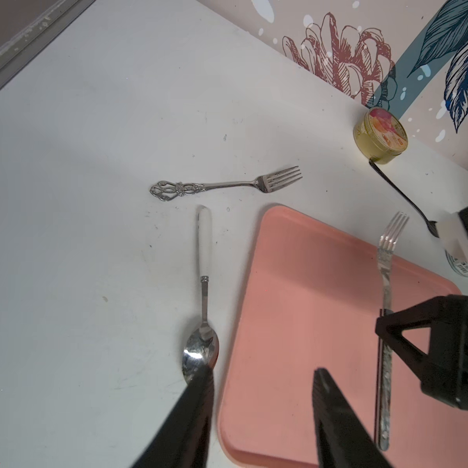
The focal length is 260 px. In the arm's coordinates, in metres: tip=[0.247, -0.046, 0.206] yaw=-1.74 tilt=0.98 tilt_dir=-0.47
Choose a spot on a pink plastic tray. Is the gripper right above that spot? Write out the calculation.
Pink plastic tray: at (313, 296)
Spot straight below the gripper: (185, 367)
Error right in the picture ~ 0.150 m
Error up in the picture ~ 0.075 m
Picture right, in the arm's axes = (cos(yaw), sin(yaw)) = (cos(-1.74), sin(-1.74)) = (-0.168, -0.986)
Picture up, in the arm's axes = (-sin(yaw), cos(yaw)) = (0.986, -0.168)
Move = error right * picture right + error up * picture up = 0.150 * (-0.168, -0.986) + 0.075 * (0.986, -0.168) = (0.049, -0.161) m
New position = tip + move = (0.247, -0.046) + (0.049, -0.161) = (0.296, -0.207) m
Distance to move = sqrt(0.049**2 + (-0.161)**2) = 0.168 m
Lined up (within 0.02 m)? 0.168 >= 0.02, so no
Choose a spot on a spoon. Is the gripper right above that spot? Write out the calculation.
Spoon: at (201, 348)
Spot straight below the gripper: (185, 367)
Error right in the picture ~ 0.014 m
Error up in the picture ~ 0.016 m
Picture right, in the arm's axes = (cos(yaw), sin(yaw)) = (cos(-1.74), sin(-1.74)) = (-0.168, -0.986)
Picture up, in the arm's axes = (-sin(yaw), cos(yaw)) = (0.986, -0.168)
Move = error right * picture right + error up * picture up = 0.014 * (-0.168, -0.986) + 0.016 * (0.986, -0.168) = (0.013, -0.016) m
New position = tip + move = (0.247, -0.046) + (0.013, -0.016) = (0.260, -0.062) m
Distance to move = sqrt(0.013**2 + (-0.016)**2) = 0.021 m
Lined up (within 0.02 m)? 0.021 >= 0.02, so no
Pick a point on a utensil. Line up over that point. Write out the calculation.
Utensil: at (279, 179)
Spot straight below the gripper: (185, 367)
Error right in the picture ~ 0.107 m
Error up in the picture ~ 0.236 m
Picture right, in the arm's axes = (cos(yaw), sin(yaw)) = (cos(-1.74), sin(-1.74)) = (-0.168, -0.986)
Picture up, in the arm's axes = (-sin(yaw), cos(yaw)) = (0.986, -0.168)
Move = error right * picture right + error up * picture up = 0.107 * (-0.168, -0.986) + 0.236 * (0.986, -0.168) = (0.215, -0.145) m
New position = tip + move = (0.247, -0.046) + (0.215, -0.145) = (0.462, -0.191) m
Distance to move = sqrt(0.215**2 + (-0.145)**2) = 0.259 m
Lined up to begin with (within 0.02 m)? 0.259 >= 0.02, so no
